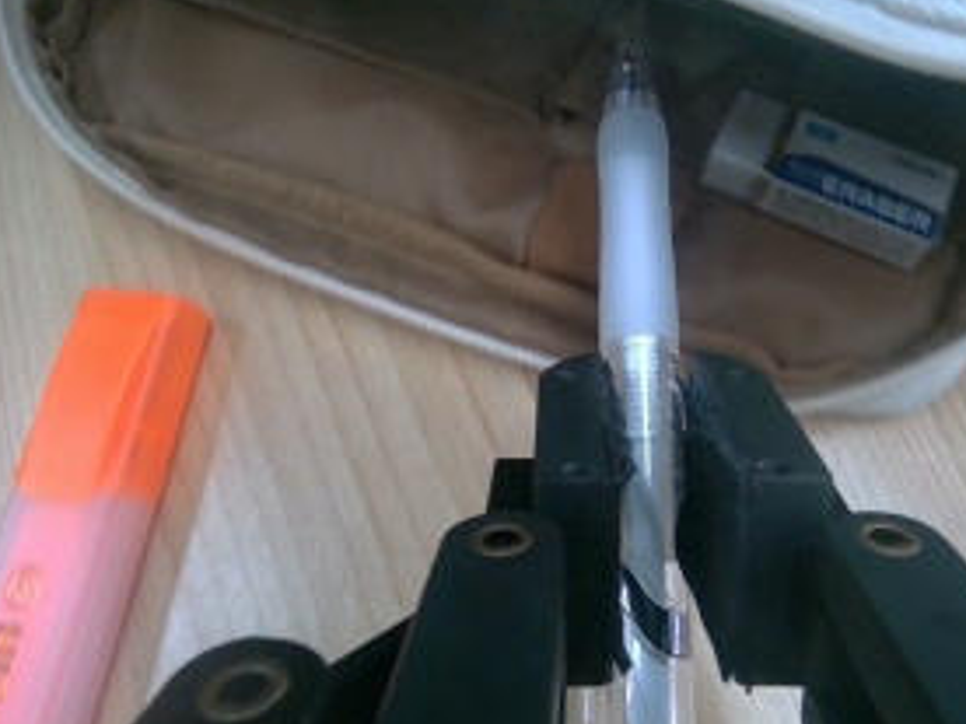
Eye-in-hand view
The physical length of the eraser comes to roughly 4.2 cm.
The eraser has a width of 1.9 cm.
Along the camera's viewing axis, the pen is 9.8 cm out.
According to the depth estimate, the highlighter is 13.1 cm from the camera.
